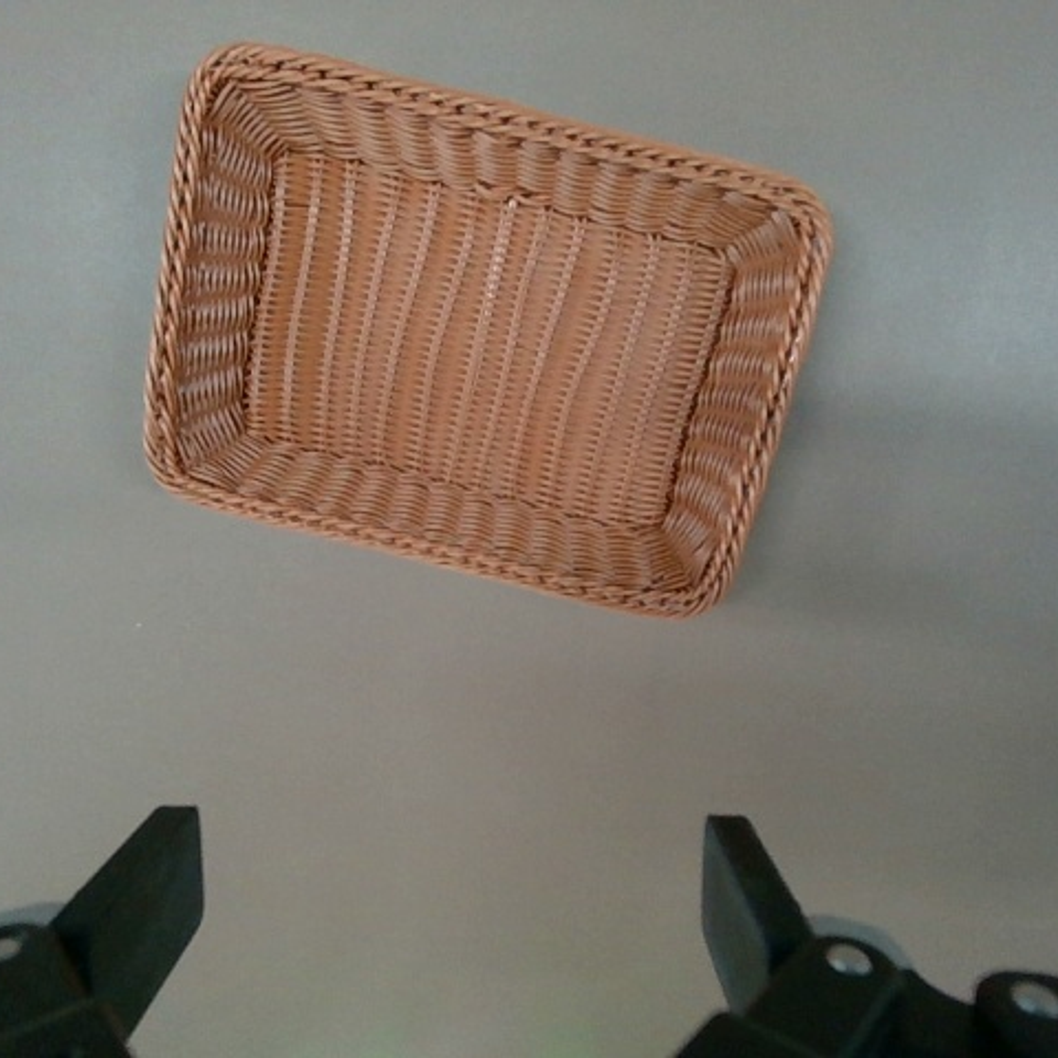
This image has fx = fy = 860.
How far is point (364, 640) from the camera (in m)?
0.570
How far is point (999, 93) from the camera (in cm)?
47.3
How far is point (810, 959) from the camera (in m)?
0.106
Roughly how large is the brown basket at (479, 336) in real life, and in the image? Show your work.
Actual span ≈ 34.3 cm
Edge pixels: (164, 256), (784, 411)
Span in pixels = √((784 − 164)² + (411 − 256)²) = 639 px
